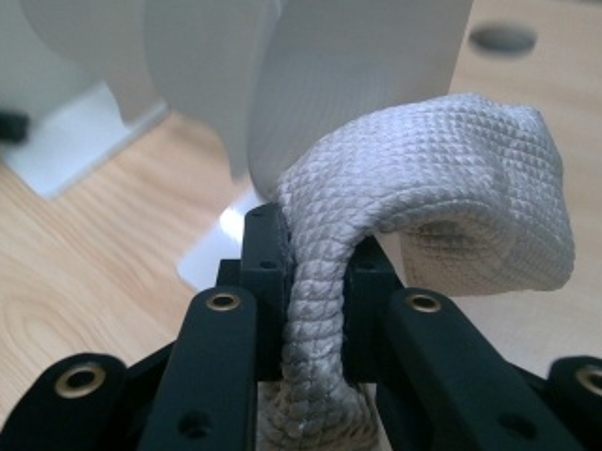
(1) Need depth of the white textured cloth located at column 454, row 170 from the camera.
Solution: 8.9 cm
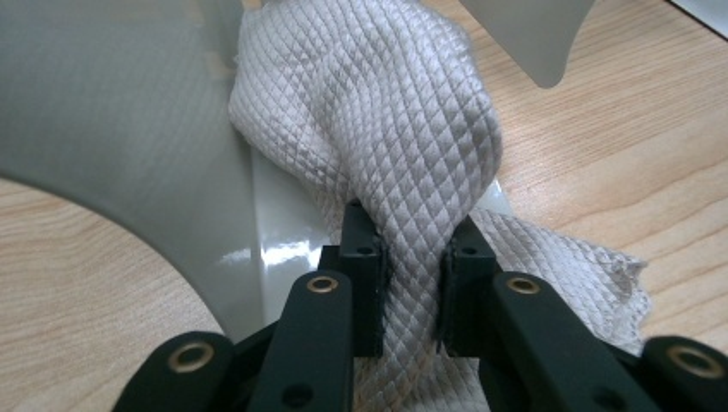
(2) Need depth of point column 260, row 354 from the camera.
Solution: 6.7 cm
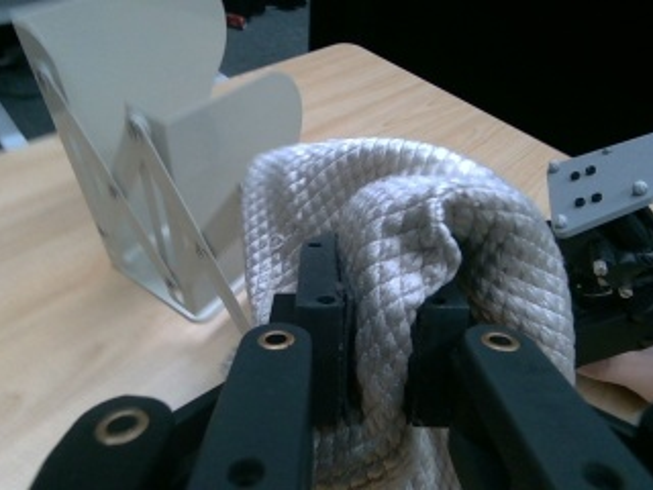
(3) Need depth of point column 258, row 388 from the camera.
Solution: 6.0 cm
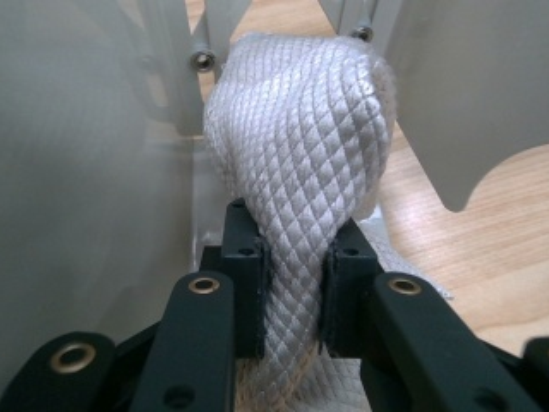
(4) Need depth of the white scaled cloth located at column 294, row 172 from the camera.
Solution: 8.4 cm
